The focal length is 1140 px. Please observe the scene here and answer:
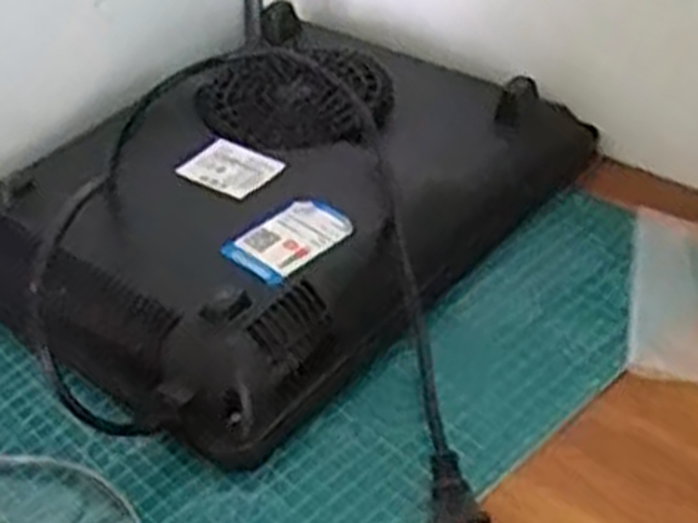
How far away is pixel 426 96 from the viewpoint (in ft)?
2.645

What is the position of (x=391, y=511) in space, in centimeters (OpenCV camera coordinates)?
(2.0, 11.9, 54.5)

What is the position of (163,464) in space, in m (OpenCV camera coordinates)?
(-0.095, 0.104, 0.582)

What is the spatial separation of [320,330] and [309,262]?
37mm

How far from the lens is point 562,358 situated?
0.628 meters

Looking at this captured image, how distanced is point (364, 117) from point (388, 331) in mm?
167

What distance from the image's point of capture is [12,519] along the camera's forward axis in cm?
56.6

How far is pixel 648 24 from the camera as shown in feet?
2.433

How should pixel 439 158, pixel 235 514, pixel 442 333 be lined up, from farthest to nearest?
1. pixel 439 158
2. pixel 442 333
3. pixel 235 514

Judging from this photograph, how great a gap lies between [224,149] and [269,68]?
0.081 metres

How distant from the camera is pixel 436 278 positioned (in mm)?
646

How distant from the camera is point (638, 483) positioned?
0.550m

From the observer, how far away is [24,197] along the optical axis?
0.689 m

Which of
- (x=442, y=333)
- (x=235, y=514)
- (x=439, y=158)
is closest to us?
(x=235, y=514)

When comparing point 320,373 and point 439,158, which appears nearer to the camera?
point 320,373

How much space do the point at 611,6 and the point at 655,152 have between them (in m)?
0.101

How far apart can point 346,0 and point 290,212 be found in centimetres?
25.8

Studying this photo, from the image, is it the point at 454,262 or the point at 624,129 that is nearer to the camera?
the point at 454,262

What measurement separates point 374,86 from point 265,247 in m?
0.173

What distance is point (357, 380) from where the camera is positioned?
607 millimetres

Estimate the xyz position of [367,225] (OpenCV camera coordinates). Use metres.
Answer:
(0.010, -0.020, 0.631)

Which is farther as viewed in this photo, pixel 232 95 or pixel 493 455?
pixel 232 95

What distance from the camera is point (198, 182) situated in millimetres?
691
